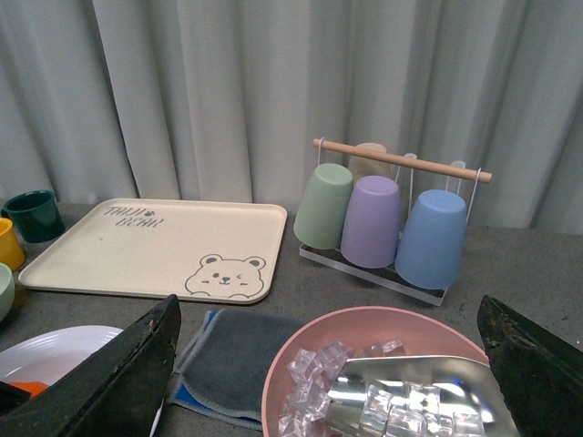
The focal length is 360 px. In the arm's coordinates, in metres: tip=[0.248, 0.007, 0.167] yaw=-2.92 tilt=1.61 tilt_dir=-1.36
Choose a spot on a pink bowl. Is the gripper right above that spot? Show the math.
Pink bowl: at (359, 327)
Spot straight below the gripper: below the image
Error right in the image ≈ 0.053 m
Error up in the image ≈ 0.192 m
Image right, in the arm's axes = (cos(yaw), sin(yaw)) = (cos(-2.92), sin(-2.92)) = (-0.976, -0.220)
Image up, in the arm's axes = (-sin(yaw), cos(yaw)) = (0.220, -0.976)
Move = error right × image right + error up × image up = 0.053 × (-0.976, -0.220) + 0.192 × (0.220, -0.976) = (-0.009, -0.199) m
New position = tip + move = (0.248, 0.007) + (-0.009, -0.199) = (0.239, -0.192) m
Distance to move = √((-0.009)² + (-0.199)²) = 0.199 m
Lined up (within 0.02 m)? 0.199 ≥ 0.02, so no
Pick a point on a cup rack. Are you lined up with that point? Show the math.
Cup rack: at (385, 277)
Spot straight below the gripper: below the image
Error right in the image ≈ 0.121 m
Error up in the image ≈ 0.350 m
Image right, in the arm's axes = (cos(yaw), sin(yaw)) = (cos(-2.92), sin(-2.92)) = (-0.976, -0.220)
Image up, in the arm's axes = (-sin(yaw), cos(yaw)) = (0.220, -0.976)
Move = error right × image right + error up × image up = 0.121 × (-0.976, -0.220) + 0.350 × (0.220, -0.976) = (-0.041, -0.368) m
New position = tip + move = (0.248, 0.007) + (-0.041, -0.368) = (0.207, -0.361) m
Distance to move = √((-0.041)² + (-0.368)²) = 0.370 m
Lined up (within 0.02 m)? 0.370 ≥ 0.02, so no
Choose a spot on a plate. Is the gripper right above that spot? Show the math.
Plate: at (43, 359)
Spot straight below the gripper: below the image
Error right in the image ≈ -0.294 m
Error up in the image ≈ 0.209 m
Image right, in the arm's axes = (cos(yaw), sin(yaw)) = (cos(-2.92), sin(-2.92)) = (-0.976, -0.220)
Image up, in the arm's axes = (-sin(yaw), cos(yaw)) = (0.220, -0.976)
Move = error right × image right + error up × image up = -0.294 × (-0.976, -0.220) + 0.209 × (0.220, -0.976) = (0.333, -0.139) m
New position = tip + move = (0.248, 0.007) + (0.333, -0.139) = (0.581, -0.132) m
Distance to move = √(0.333² + (-0.139)²) = 0.361 m
Lined up (within 0.02 m)? 0.361 ≥ 0.02, so no
